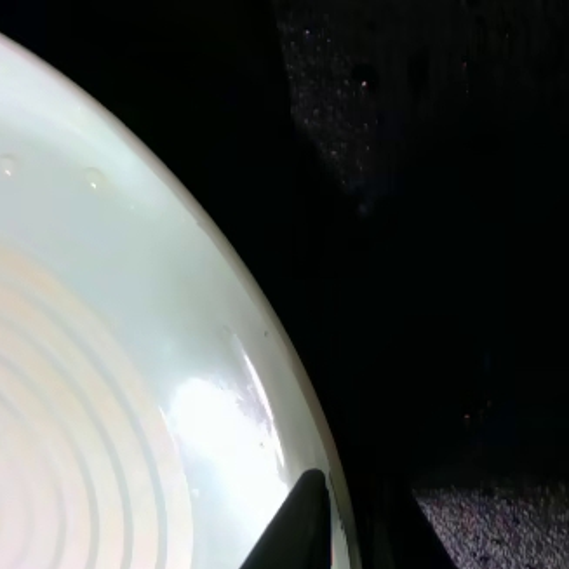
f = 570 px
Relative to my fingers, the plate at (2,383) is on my left.
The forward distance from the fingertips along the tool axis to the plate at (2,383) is 2.2 cm.
